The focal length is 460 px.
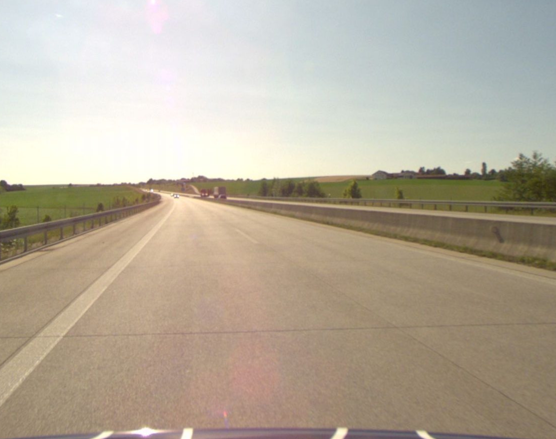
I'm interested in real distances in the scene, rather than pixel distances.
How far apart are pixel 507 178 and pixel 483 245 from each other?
2950cm

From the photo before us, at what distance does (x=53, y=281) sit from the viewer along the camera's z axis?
8.59 meters

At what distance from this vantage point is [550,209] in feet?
91.3

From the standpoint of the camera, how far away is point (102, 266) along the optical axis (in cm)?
1043

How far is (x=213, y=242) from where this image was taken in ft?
50.8

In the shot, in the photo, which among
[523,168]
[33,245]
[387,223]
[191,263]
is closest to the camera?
[191,263]

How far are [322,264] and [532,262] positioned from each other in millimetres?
3968

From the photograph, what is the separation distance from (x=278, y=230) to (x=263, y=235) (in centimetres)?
245

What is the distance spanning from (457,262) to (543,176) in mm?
27264

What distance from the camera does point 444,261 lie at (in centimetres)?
1124

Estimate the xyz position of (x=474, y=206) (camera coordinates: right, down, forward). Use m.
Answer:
(12.72, -0.98, 34.21)

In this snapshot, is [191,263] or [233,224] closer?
[191,263]

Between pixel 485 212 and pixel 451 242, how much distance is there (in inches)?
888

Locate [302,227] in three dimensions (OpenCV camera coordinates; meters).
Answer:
(0.88, 0.34, 22.06)

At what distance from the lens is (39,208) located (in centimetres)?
2013

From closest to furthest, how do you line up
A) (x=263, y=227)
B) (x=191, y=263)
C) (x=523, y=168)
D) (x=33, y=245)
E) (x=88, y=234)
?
(x=191, y=263)
(x=33, y=245)
(x=88, y=234)
(x=263, y=227)
(x=523, y=168)

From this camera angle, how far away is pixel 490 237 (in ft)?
38.2

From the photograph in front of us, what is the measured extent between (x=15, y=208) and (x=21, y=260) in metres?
19.4

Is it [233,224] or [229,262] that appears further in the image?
[233,224]

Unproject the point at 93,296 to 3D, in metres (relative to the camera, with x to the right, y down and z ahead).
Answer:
(-3.17, 1.31, 7.30)

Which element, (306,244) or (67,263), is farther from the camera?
(306,244)

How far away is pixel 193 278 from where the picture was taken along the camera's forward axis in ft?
29.4

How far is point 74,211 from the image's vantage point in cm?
2616
